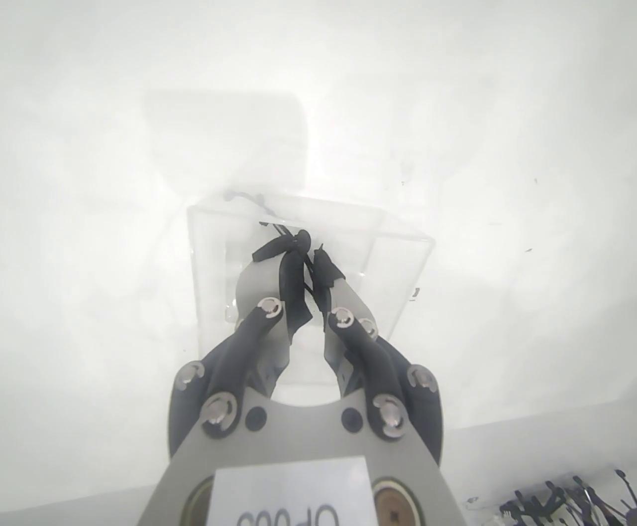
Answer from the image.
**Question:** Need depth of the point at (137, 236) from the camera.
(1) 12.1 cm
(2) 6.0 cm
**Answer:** 1

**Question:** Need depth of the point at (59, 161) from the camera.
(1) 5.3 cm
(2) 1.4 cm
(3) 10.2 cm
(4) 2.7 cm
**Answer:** 3

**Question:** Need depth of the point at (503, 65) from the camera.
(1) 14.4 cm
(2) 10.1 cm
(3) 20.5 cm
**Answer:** 2

